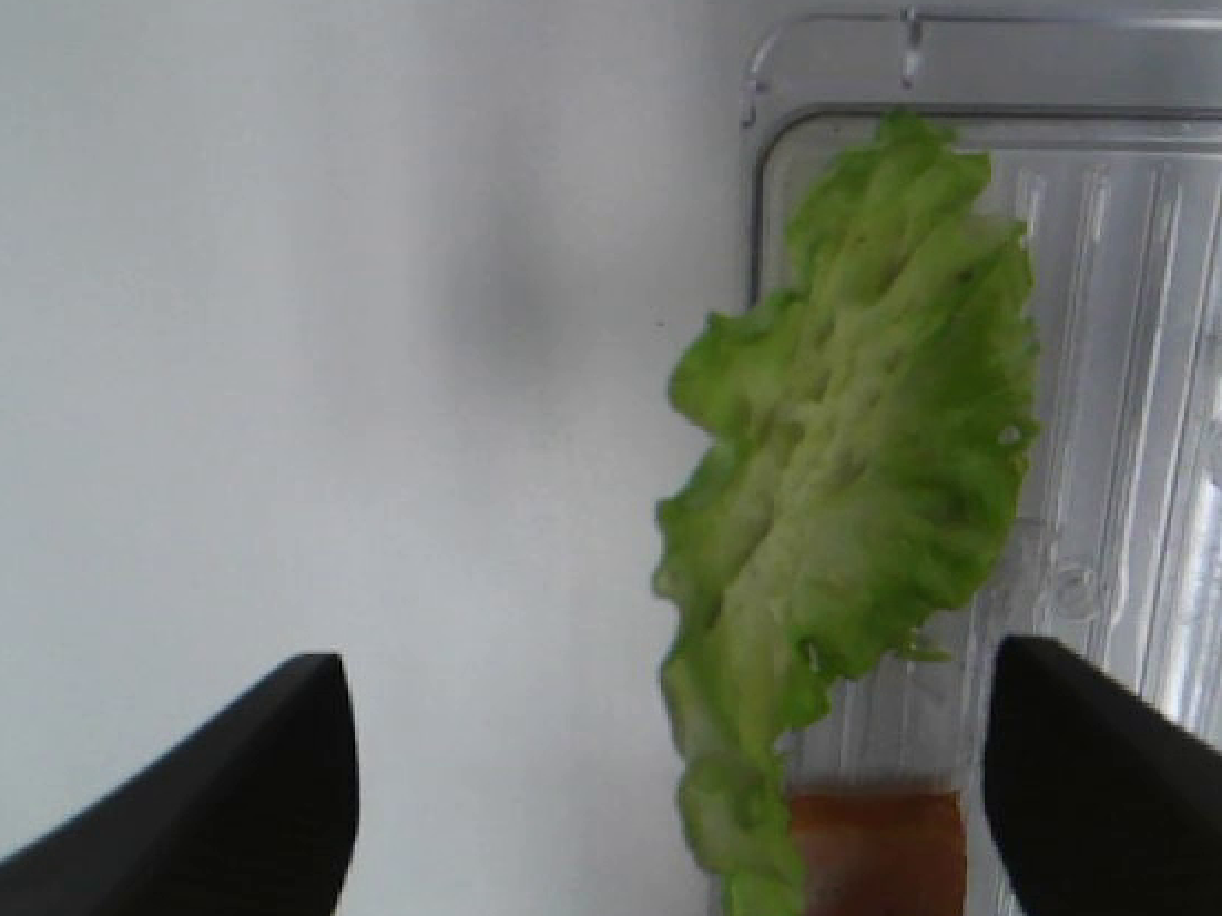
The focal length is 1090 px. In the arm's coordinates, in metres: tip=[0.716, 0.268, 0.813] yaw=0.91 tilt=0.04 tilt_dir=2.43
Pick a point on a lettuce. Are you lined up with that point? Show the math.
Lettuce: pixel (848, 506)
Spot straight below the gripper: (655, 466)
Error right in the picture ≈ 0.033 m
Error up in the picture ≈ -0.001 m
Picture right, in the arm's axes = (cos(yaw), sin(yaw)) = (cos(0.91), sin(0.91)) = (0.614, 0.790)
Picture up, in the arm's axes = (-sin(yaw), cos(yaw)) = (-0.790, 0.614)
Move = error right × picture right + error up × picture up = 0.033 × (0.614, 0.790) + (-0.001) × (-0.790, 0.614) = (0.021, 0.025) m
New position = tip + move = (0.716, 0.268) + (0.021, 0.025) = (0.737, 0.293) m
Distance to move = √(0.021² + 0.025²) = 0.033 m
Lined up (within 0.02 m)? 0.033 ≥ 0.02, so no
